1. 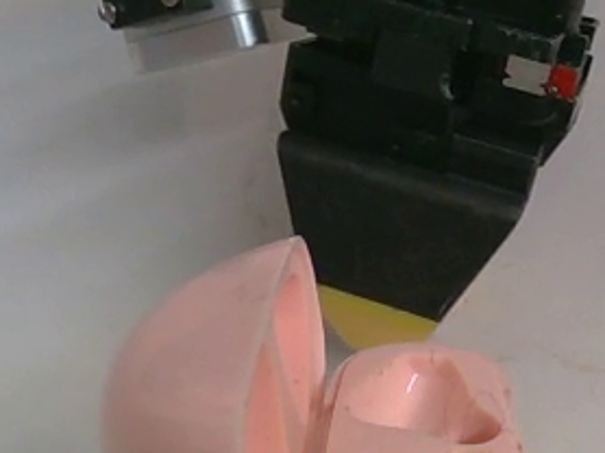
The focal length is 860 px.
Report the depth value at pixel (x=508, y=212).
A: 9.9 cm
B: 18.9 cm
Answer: B
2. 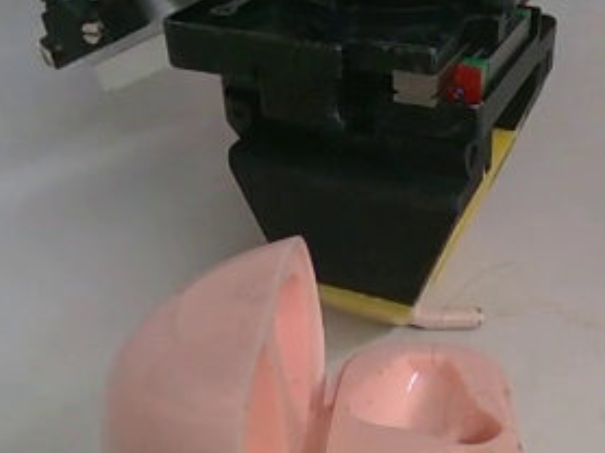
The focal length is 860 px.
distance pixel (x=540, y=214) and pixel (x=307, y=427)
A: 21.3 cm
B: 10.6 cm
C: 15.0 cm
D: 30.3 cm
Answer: A
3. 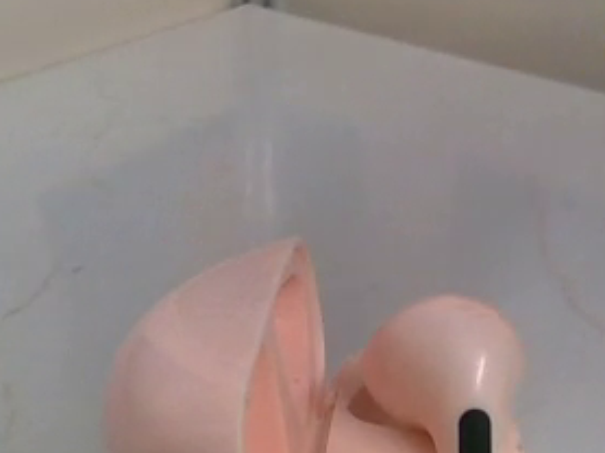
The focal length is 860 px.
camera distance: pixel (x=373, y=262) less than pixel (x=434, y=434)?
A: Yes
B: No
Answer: B
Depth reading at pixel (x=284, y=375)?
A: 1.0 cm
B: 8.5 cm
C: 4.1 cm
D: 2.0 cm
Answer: B
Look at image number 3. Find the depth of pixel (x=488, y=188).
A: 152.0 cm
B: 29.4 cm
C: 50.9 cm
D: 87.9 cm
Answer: C
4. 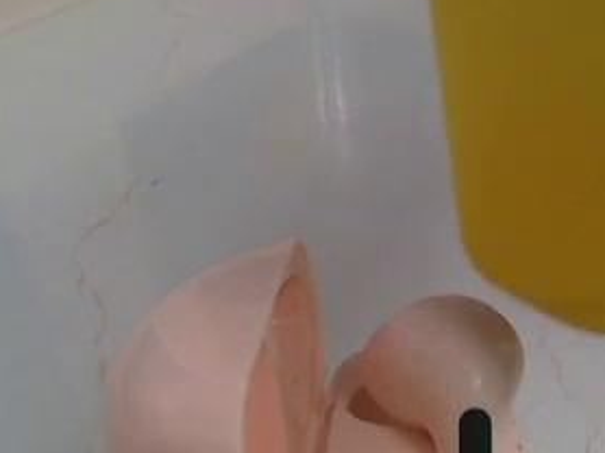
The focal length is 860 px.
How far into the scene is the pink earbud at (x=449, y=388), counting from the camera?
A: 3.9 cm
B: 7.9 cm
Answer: B
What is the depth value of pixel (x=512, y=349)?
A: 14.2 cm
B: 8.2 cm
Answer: B
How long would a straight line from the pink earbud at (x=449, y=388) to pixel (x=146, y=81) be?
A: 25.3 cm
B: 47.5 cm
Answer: B
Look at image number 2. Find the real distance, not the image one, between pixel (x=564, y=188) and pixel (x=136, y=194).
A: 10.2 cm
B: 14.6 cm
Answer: B
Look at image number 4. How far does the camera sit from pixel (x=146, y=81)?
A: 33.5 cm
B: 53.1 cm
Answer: B
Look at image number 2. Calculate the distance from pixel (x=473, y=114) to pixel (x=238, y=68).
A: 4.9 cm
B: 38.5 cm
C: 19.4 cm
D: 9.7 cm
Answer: A
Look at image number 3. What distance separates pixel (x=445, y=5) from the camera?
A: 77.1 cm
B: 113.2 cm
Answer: A
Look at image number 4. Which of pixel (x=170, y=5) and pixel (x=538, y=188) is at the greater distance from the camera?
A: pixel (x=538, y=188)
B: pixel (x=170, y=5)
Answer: B
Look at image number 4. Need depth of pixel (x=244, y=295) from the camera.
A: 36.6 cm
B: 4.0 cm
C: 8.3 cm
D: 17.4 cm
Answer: C
